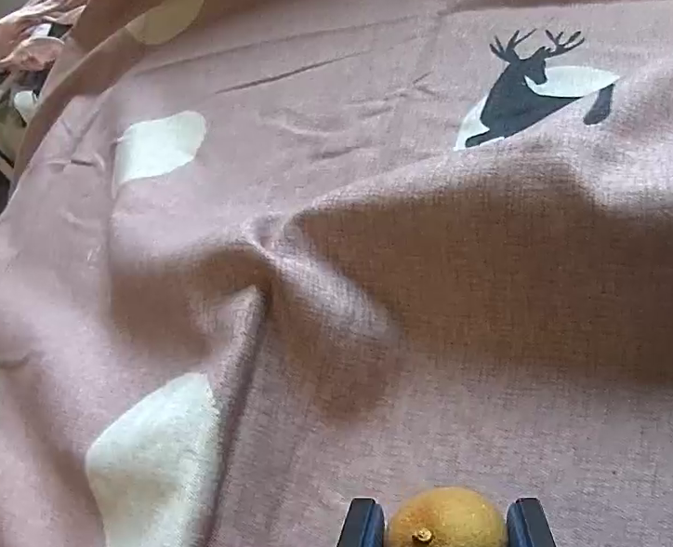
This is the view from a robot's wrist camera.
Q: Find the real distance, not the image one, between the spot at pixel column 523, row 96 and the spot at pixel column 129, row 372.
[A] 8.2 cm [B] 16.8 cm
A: B
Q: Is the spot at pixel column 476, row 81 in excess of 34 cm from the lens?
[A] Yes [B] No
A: B
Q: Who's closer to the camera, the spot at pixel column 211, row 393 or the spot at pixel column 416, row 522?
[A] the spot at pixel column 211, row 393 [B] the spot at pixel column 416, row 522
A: B
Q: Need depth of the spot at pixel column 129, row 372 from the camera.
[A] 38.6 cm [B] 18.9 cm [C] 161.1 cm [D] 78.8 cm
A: B
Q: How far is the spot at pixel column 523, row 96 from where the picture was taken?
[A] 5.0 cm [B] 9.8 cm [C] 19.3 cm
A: C
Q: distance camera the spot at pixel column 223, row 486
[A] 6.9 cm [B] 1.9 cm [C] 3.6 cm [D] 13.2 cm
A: D
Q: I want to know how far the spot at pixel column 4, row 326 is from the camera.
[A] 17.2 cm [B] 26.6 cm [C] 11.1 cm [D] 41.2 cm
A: B
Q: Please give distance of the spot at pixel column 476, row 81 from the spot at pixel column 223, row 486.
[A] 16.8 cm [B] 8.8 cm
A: A
